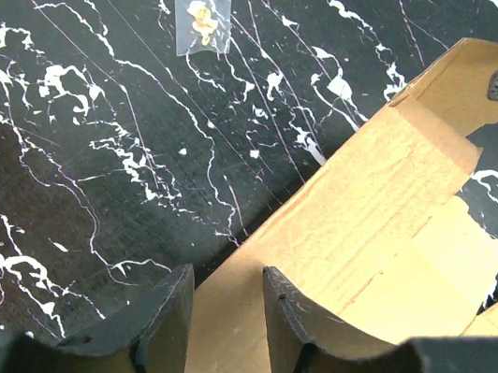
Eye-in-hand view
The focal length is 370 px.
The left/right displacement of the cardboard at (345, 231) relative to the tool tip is 5 cm to the right.
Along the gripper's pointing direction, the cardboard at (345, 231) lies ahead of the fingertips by 2 cm.
